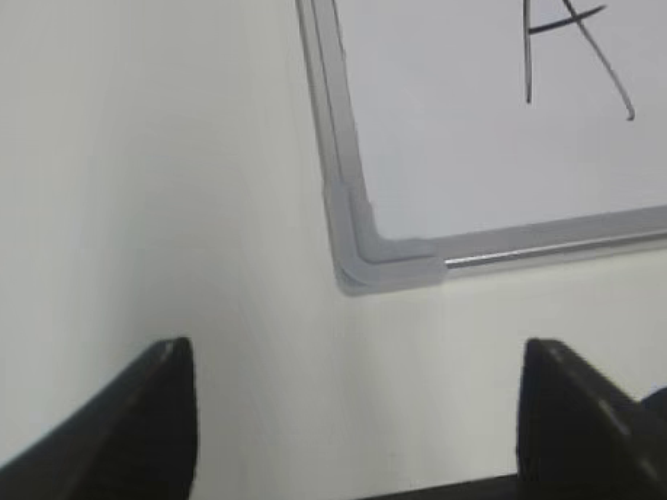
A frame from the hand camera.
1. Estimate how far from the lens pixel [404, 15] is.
368 mm or so.
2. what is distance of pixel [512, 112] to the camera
Pixel [512, 112] sits about 349 mm away.
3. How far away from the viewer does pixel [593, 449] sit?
Depth: 91 mm.
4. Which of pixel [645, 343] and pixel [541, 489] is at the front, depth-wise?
The nearer one is pixel [541, 489].
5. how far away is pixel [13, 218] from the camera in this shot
Close to 341 mm.
